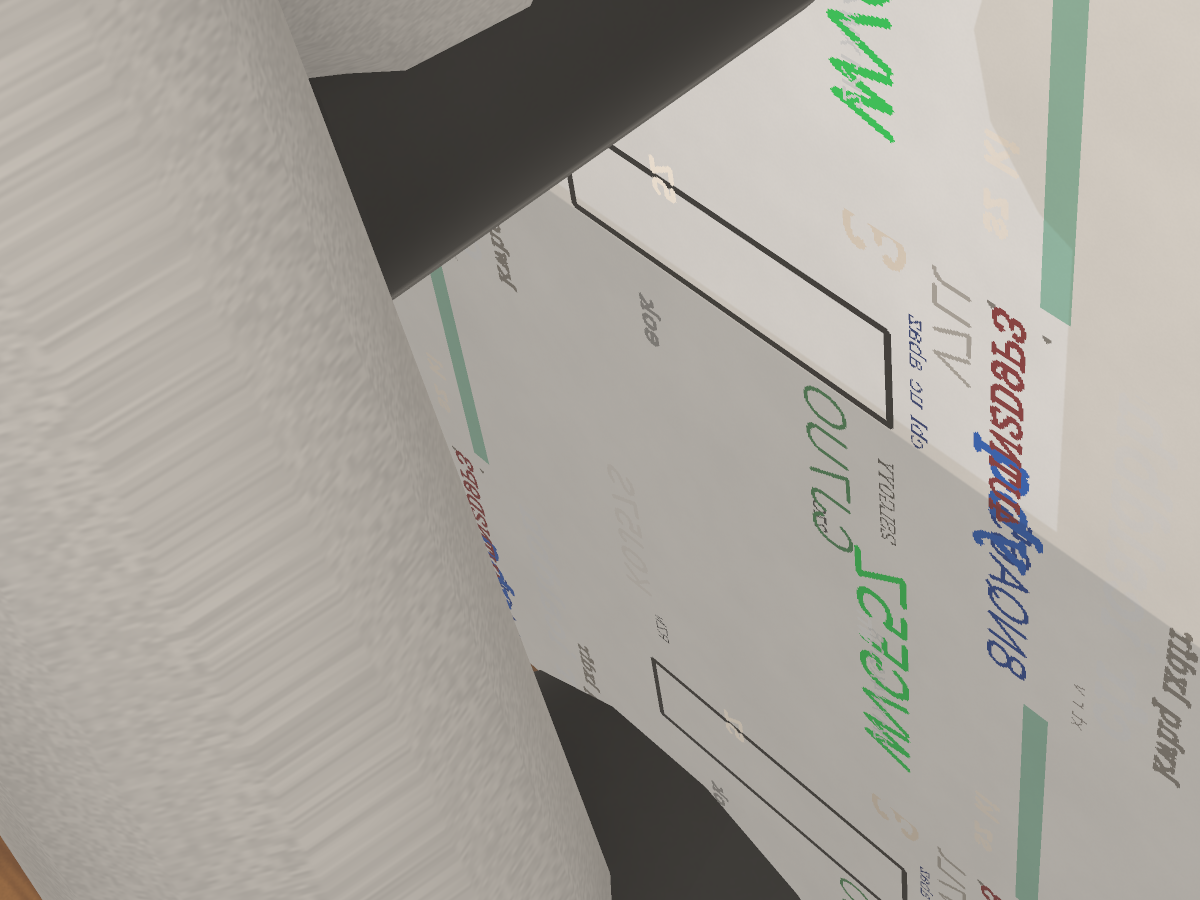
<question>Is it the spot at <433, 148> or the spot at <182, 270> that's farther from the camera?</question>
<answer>The spot at <433, 148></answer>
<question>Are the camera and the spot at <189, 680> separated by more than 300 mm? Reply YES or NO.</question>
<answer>NO</answer>
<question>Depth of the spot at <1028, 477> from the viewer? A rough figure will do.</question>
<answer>About 719 mm</answer>
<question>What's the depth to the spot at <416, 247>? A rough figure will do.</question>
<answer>About 304 mm</answer>
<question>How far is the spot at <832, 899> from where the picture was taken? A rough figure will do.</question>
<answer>About 1084 mm</answer>
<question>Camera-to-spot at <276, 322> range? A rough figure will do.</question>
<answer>About 217 mm</answer>
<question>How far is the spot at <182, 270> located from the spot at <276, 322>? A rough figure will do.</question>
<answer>About 14 mm</answer>
